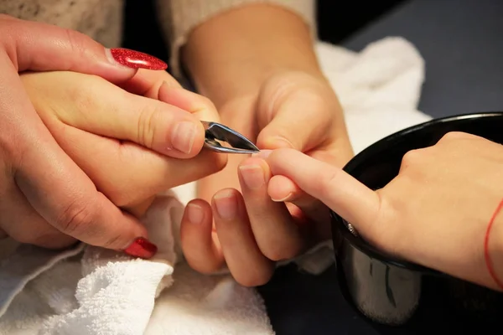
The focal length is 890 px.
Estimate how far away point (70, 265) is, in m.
0.38
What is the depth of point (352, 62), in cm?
51.1
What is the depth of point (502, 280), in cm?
28.9
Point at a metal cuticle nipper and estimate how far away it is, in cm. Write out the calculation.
Position in the image: (226, 140)
Edge pixels: (204, 130), (258, 152)
Size in the image = √((258 − 204)² + (152 − 130)²) = 58 px
Real size ≈ 2.3 cm
Distance = focal length × real size ÷ size in the image = 890 × 2.3 ÷ 58 = 35.3 cm
